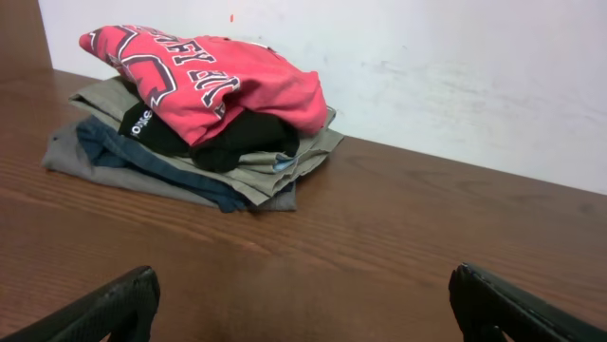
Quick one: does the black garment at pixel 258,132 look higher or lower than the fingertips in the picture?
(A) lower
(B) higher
(B)
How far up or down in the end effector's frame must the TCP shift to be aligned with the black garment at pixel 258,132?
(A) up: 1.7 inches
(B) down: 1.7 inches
(B)
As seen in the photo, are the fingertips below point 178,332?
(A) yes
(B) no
(B)
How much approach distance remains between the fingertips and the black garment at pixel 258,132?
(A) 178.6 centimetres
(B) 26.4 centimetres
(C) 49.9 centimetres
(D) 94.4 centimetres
(B)
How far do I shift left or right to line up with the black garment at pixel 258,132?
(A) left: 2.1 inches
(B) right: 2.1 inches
(A)
